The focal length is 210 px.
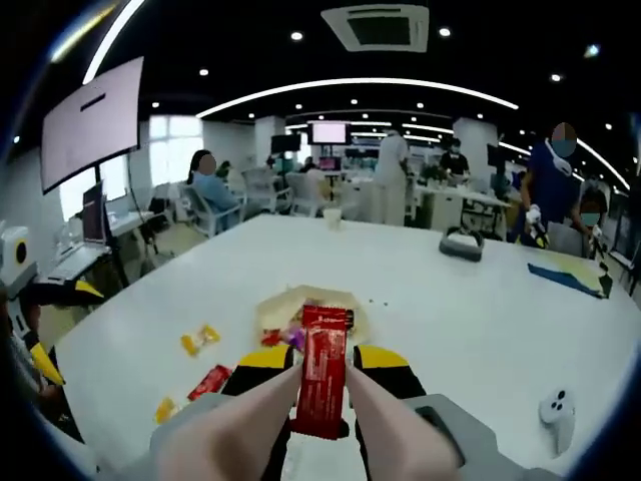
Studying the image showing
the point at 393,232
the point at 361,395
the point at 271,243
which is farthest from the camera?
the point at 393,232

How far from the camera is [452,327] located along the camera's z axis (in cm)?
34.8

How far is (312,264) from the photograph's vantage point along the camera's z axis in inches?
24.19

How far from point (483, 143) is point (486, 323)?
5.61 metres

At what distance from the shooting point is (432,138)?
15.736 feet

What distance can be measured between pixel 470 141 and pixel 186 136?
7.11 metres

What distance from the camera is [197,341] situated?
304 millimetres

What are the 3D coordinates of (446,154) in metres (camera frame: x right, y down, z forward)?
(2.244, -1.714, 3.168)

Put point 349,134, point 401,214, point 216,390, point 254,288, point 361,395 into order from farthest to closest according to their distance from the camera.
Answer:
point 349,134
point 401,214
point 254,288
point 216,390
point 361,395

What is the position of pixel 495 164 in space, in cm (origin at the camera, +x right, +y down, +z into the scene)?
(282.1, -137.1, 245.0)

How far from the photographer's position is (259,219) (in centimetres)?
107.1

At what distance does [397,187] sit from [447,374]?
2.12 m

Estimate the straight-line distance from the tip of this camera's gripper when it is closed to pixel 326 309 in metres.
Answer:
0.02

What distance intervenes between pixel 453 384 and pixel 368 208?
2.43 m

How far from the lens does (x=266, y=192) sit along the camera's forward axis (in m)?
2.38

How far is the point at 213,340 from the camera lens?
1.064ft

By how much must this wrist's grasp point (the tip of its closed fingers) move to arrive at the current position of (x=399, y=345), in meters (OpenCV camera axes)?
(0.120, 0.115, 0.200)

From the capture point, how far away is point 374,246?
28.87 inches

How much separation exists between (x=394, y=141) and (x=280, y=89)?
288.5 cm

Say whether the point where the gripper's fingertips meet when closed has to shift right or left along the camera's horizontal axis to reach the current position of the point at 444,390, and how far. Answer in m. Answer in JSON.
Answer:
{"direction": "right", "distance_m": 0.168}

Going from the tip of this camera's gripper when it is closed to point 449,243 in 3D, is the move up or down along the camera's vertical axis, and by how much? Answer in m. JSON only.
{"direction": "up", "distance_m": 0.073}

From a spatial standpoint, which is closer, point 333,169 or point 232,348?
point 232,348

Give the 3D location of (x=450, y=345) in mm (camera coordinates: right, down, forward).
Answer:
(229, 177, 307)

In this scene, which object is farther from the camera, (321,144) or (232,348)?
(321,144)

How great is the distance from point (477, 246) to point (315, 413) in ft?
2.48

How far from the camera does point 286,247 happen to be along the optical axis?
73.3 centimetres

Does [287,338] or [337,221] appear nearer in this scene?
[287,338]
